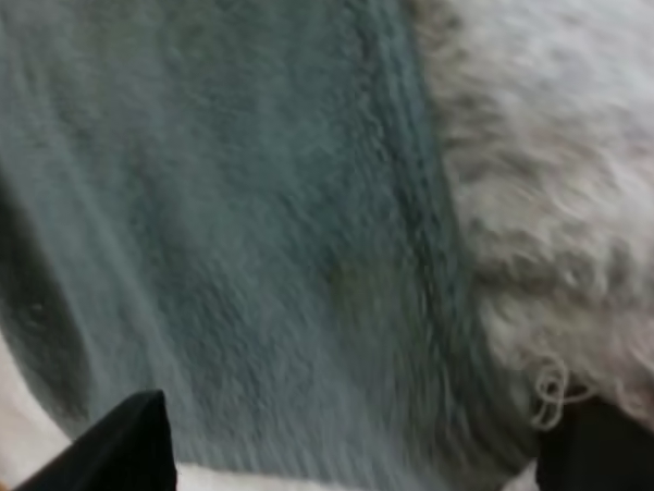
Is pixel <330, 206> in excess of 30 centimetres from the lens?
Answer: nope
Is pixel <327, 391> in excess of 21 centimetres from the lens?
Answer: nope
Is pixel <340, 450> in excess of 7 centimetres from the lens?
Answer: yep
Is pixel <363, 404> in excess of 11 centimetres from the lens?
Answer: yep
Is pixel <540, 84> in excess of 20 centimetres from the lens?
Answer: nope
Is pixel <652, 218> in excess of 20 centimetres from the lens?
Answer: nope
